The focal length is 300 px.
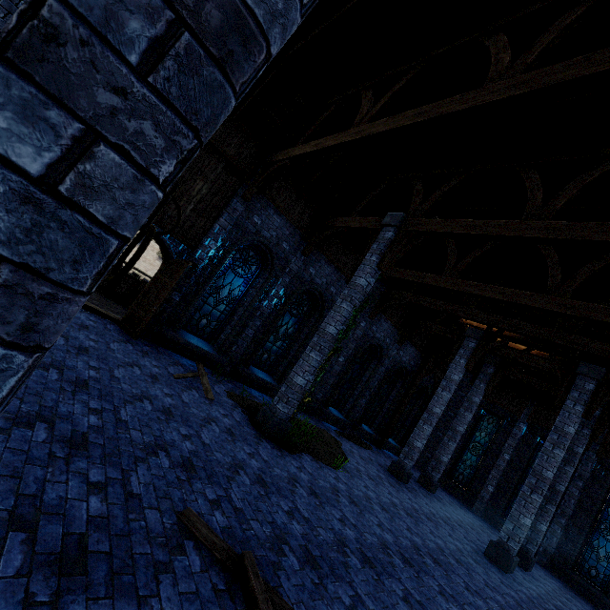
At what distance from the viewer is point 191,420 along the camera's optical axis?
5.91 meters

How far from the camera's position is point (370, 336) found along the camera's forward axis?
15031mm

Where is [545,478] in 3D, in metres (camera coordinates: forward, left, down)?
(9.83, -7.76, 5.61)

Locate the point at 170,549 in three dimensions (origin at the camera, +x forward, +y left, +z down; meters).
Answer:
(2.96, 1.31, 2.37)

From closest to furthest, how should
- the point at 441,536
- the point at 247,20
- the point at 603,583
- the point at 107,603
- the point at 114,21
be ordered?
the point at 114,21
the point at 247,20
the point at 107,603
the point at 441,536
the point at 603,583

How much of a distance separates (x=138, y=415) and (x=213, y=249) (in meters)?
5.91

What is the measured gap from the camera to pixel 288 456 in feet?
24.1

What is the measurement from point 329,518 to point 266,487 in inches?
55.4

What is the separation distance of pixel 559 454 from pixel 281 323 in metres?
10.4

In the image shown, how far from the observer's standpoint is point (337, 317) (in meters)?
8.26

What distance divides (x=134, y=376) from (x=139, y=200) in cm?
639

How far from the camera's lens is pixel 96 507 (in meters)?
2.90

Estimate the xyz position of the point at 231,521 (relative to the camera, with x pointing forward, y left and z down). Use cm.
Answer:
(388, 94, 275)

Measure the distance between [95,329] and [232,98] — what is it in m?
8.17

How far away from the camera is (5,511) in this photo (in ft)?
7.82

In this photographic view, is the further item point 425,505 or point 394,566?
point 425,505

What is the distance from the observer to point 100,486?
315cm

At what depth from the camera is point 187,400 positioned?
6.73 metres

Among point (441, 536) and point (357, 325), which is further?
point (357, 325)

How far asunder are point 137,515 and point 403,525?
7.11 metres

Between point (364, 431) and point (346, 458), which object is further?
point (364, 431)

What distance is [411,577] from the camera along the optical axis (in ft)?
17.7

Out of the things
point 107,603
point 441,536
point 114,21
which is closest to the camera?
point 114,21
